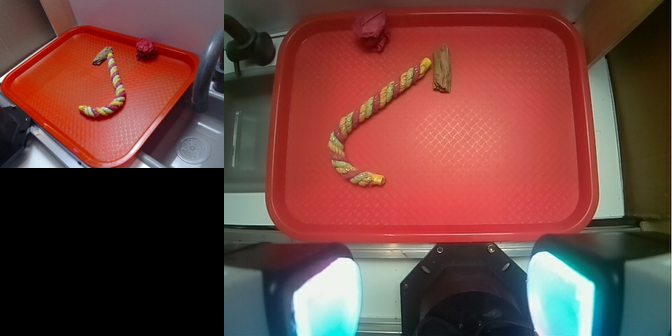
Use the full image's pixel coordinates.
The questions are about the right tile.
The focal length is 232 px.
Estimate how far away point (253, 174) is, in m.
0.302
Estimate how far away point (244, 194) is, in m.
0.300
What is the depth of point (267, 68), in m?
0.317
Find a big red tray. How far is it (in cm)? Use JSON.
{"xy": [517, 175], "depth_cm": 28.6}
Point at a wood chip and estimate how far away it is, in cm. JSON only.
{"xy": [442, 68], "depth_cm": 28.7}
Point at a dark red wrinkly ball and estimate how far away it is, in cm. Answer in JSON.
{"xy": [369, 29], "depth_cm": 27.7}
